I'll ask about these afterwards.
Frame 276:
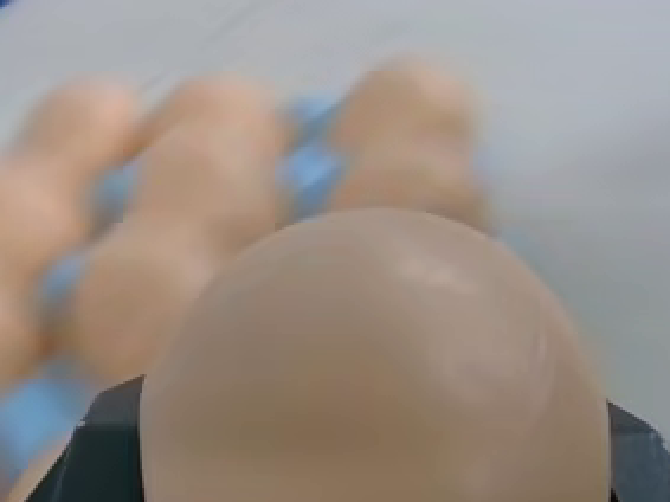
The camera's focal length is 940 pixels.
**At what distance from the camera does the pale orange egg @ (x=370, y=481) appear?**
Approx. 2.5in.

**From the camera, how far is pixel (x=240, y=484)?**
Approx. 2.6in.

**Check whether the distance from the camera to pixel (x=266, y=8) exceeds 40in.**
No.

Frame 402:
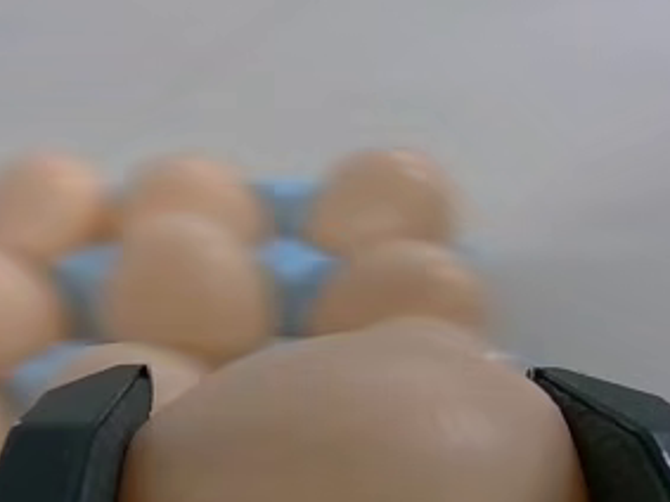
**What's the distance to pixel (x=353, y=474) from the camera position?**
Approx. 3.0in.

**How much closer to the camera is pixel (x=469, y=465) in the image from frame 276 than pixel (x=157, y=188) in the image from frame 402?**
7.9in.

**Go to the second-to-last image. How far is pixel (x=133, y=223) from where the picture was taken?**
Approx. 9.0in.

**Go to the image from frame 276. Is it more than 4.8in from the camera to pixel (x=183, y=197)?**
Yes.

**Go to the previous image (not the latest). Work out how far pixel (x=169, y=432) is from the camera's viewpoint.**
Approx. 2.7in.

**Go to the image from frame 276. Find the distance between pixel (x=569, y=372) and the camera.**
Approx. 2.9in.

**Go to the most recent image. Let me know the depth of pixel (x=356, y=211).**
Approx. 10.7in.

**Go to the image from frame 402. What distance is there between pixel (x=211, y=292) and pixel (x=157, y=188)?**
Approx. 2.2in.

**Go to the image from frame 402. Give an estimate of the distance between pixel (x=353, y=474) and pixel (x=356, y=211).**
Approx. 7.8in.

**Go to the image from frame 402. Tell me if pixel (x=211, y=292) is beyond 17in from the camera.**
No.

